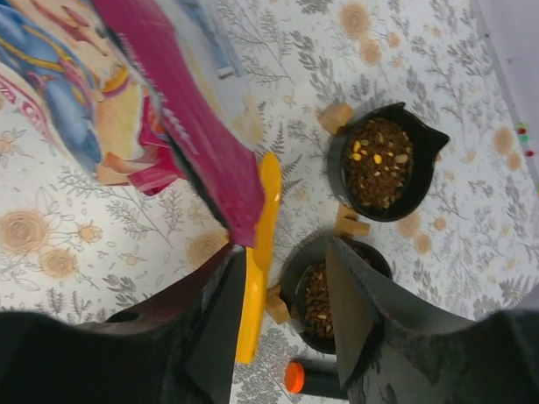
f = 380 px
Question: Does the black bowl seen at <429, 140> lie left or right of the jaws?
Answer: right

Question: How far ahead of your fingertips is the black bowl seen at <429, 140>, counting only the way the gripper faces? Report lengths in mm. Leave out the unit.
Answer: 246

